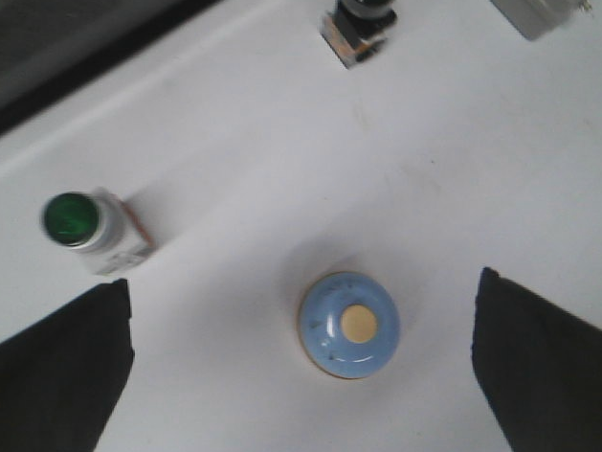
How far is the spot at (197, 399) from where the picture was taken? Somewhere near 0.272 metres.
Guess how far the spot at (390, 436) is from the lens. It's roughly 0.278 metres from the lens.
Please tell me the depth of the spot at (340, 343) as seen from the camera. Maybe 0.251 metres.
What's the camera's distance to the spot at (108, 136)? About 0.295 metres from the camera.
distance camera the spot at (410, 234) Around 0.303 metres.
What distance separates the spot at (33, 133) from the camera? Roughly 0.290 metres.
